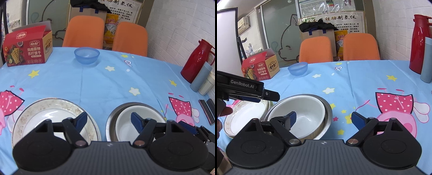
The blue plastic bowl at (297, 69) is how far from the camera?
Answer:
around 42.2 cm
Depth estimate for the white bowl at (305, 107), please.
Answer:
around 20.4 cm
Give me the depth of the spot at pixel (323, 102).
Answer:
around 17.6 cm
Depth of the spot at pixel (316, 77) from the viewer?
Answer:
around 42.1 cm
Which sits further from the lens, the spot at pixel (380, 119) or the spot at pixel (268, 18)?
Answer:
the spot at pixel (268, 18)
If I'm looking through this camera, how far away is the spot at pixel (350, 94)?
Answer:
around 28.3 cm
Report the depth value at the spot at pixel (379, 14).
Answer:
around 83.5 cm
